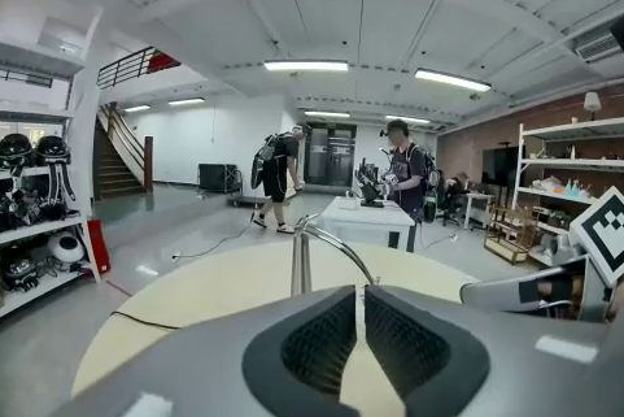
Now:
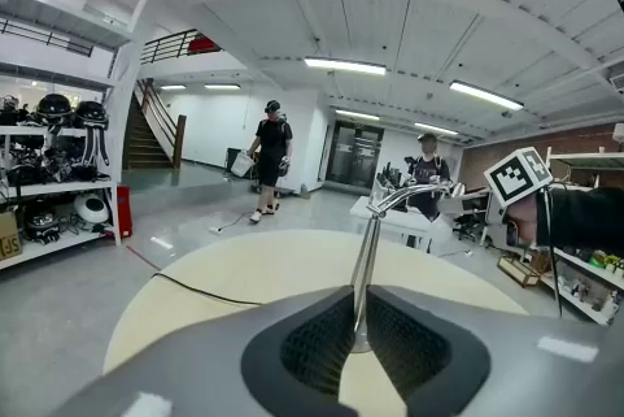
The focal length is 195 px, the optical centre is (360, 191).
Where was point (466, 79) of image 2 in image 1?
[431, 66]
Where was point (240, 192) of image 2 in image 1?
[217, 208]
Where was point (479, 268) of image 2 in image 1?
[465, 251]
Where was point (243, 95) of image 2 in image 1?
[208, 108]
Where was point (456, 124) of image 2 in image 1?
[426, 112]
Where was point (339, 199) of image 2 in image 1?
[320, 201]
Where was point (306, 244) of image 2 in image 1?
[269, 260]
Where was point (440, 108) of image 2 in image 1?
[409, 98]
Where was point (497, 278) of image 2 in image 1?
[485, 259]
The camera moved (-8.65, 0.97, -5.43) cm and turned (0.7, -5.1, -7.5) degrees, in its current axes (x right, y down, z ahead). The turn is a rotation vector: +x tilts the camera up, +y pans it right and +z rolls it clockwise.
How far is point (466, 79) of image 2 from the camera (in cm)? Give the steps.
Same point in image 1: (431, 66)
Lens distortion: too large to triangulate
Depth ~ 290.1 cm
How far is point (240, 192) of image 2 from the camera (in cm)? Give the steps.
Same point in image 1: (217, 208)
Lens distortion: too large to triangulate
Depth ~ 391.6 cm
